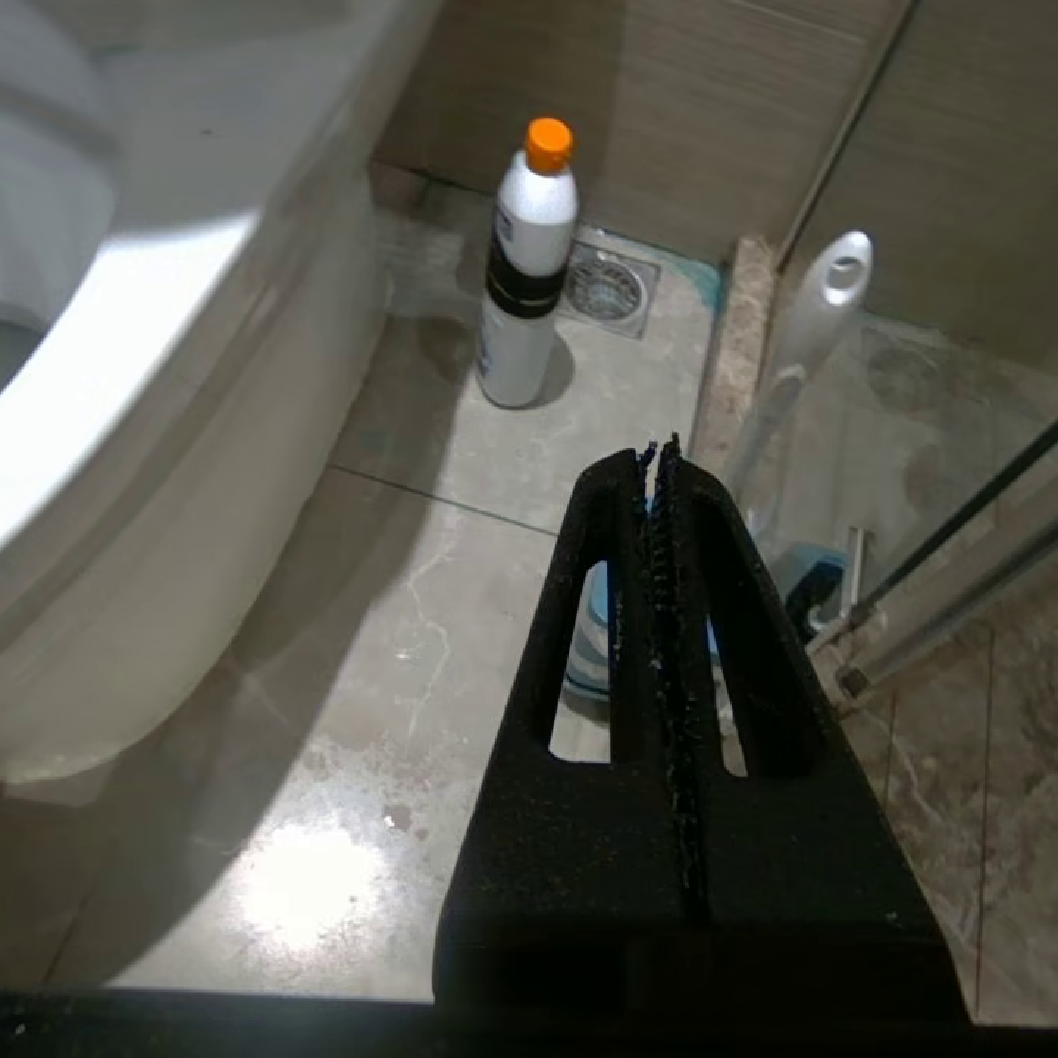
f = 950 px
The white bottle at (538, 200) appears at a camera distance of 26 inches.
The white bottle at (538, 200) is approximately 2 inches in width.
